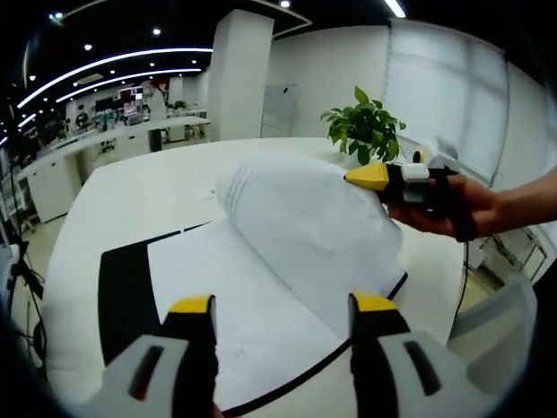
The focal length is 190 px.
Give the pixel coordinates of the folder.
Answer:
(122, 283)

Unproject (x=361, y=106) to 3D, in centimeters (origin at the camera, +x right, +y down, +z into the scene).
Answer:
(36.6, -45.5, 68.9)

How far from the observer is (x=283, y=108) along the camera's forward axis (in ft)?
10.075

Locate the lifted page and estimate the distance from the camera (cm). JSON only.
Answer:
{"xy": [307, 211], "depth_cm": 22.0}

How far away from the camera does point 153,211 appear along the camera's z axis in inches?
14.80

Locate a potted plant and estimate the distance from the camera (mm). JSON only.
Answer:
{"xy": [364, 129], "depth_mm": 715}

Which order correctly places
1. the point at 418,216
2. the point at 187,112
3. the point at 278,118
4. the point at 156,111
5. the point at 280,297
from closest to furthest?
the point at 418,216, the point at 280,297, the point at 156,111, the point at 278,118, the point at 187,112

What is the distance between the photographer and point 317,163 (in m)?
0.223

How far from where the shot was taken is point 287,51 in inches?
107.44

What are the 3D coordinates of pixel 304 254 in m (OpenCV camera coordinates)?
(0.031, 0.055, 0.222)

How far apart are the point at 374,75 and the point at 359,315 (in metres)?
2.820

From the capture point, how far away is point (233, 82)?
7.343 feet

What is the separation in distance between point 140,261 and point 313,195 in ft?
0.973

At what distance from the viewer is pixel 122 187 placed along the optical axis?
1.489 feet

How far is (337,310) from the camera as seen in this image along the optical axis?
19.9 cm

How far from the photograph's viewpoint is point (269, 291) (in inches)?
9.50

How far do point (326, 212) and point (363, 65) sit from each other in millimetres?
2833

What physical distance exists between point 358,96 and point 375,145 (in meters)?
0.307

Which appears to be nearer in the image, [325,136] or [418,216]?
[418,216]

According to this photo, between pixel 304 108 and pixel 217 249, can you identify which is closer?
pixel 217 249
